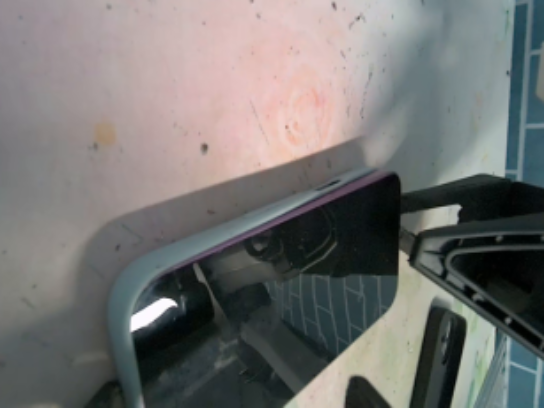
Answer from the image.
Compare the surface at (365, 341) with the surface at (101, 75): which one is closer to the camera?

The surface at (101, 75)

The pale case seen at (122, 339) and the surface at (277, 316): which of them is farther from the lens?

The surface at (277, 316)

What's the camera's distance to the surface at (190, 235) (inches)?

4.2 in

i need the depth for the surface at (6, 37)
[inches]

2.6 in

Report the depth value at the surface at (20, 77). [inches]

2.7 in

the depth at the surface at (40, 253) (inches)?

3.0 in

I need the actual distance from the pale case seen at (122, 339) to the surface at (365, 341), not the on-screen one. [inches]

6.7 in

